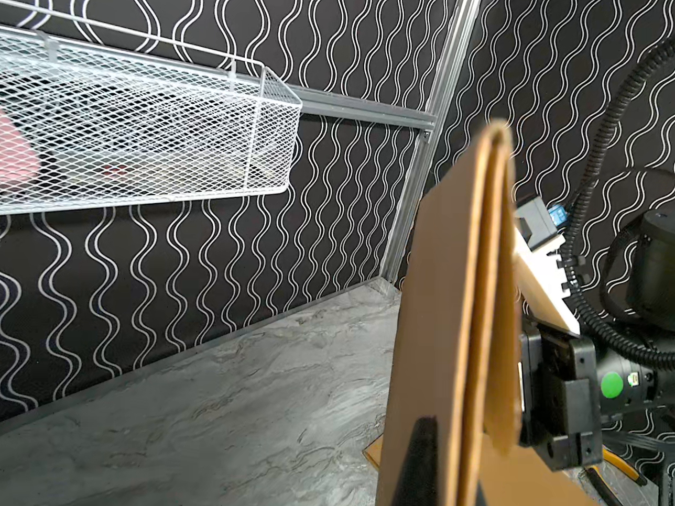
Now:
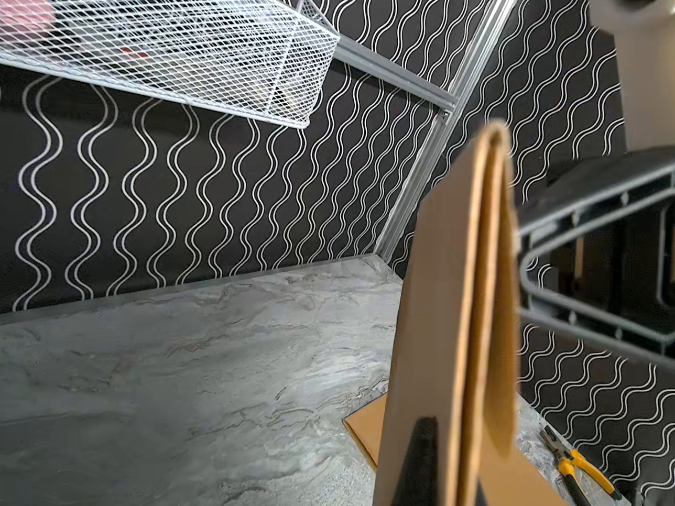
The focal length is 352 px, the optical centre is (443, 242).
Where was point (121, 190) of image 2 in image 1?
[131, 274]
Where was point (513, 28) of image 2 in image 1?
[478, 39]
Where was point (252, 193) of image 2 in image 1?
[252, 248]
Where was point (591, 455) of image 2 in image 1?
[612, 443]
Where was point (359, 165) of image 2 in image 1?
[350, 199]
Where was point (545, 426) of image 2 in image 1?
hidden
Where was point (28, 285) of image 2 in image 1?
[62, 375]
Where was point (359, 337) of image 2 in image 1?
[372, 365]
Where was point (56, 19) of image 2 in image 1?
[41, 159]
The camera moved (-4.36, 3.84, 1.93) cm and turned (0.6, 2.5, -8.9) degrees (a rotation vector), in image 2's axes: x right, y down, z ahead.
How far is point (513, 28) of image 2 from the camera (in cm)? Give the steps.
Match in image 1: (478, 39)
Lens distortion: small, but non-square pixels can throw off triangulation
Depth ≈ 76.0 cm
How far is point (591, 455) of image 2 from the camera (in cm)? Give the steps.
Match in image 1: (612, 443)
Lens distortion: small, but non-square pixels can throw off triangulation
Depth ≈ 71.2 cm
